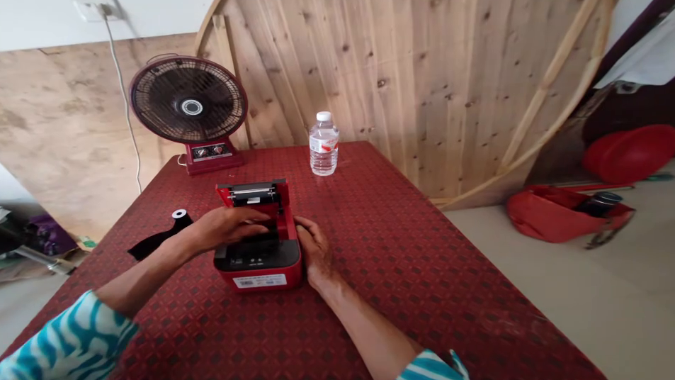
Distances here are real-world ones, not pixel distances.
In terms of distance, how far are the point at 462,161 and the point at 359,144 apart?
0.732m

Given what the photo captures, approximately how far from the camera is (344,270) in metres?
0.422

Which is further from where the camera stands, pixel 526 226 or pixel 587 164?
pixel 587 164

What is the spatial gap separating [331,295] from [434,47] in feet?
3.413

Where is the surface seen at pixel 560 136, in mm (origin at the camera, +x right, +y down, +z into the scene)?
(1316, -460, 1804)

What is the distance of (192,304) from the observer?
332mm

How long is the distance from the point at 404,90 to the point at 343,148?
42.2 cm

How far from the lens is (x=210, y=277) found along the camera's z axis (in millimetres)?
371

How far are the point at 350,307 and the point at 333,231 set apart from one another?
179 millimetres

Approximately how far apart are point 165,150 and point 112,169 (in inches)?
10.43

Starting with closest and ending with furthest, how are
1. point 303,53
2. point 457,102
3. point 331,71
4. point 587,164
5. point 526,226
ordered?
point 303,53 → point 331,71 → point 457,102 → point 526,226 → point 587,164

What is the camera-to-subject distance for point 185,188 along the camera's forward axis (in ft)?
1.811

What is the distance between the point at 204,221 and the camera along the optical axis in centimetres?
27.5

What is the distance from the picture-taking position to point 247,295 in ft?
1.184

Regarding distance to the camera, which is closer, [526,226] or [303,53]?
[303,53]

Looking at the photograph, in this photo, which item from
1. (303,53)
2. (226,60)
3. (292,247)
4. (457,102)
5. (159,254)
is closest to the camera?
(159,254)

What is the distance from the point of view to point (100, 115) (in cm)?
60.4

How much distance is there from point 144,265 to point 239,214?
0.442 feet

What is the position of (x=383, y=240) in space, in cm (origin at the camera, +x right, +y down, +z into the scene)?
(7.6, 12.1, 48.9)

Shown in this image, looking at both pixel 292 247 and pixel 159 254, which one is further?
pixel 292 247

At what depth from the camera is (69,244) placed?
985 millimetres

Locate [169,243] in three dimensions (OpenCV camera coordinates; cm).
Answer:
(-20.7, 9.2, 25.3)

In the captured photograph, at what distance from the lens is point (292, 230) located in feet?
1.242
